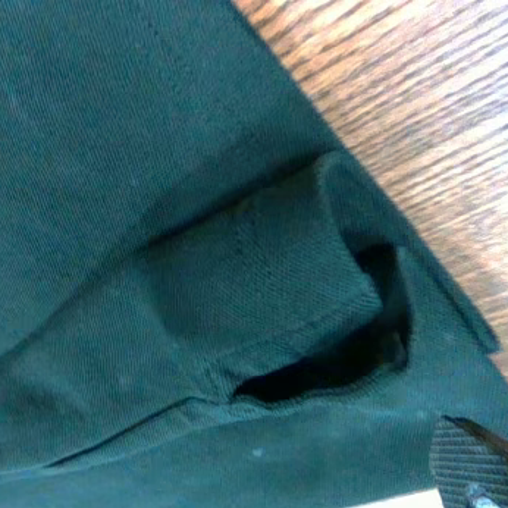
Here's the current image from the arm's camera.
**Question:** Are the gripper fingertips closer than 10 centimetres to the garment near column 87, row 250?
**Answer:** Yep

